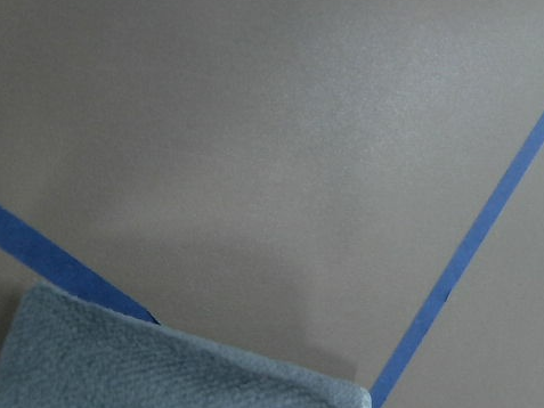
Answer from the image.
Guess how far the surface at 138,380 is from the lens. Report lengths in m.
0.175 meters
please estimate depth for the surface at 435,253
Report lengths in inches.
9.3 inches
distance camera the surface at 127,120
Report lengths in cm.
18.2 centimeters
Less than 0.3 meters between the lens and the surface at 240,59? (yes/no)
yes
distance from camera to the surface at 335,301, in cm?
21.8 centimeters
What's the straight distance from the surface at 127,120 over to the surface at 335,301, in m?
0.108 meters
